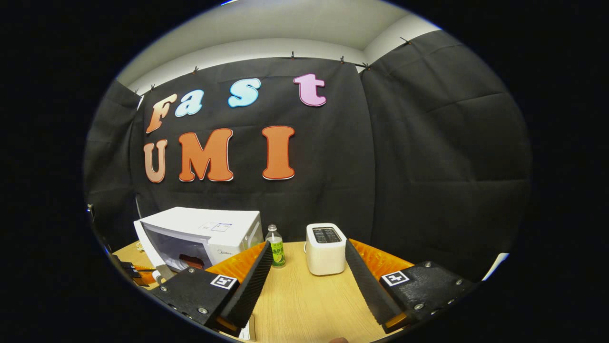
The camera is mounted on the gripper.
distance the point at (199, 190) to the microwave at (200, 231) (millimeters) = 470
dist the point at (256, 174) to the point at (321, 135) (millimeters) = 400
camera proximity the point at (343, 238) vs the microwave at (200, 231) = microwave at (200, 231)
the point at (321, 135) vs the point at (374, 256) nearer = point at (374, 256)
the point at (199, 190) distance from viewpoint (millimeters) = 655
range the point at (343, 238) to the point at (374, 256) (millimeters) = 355
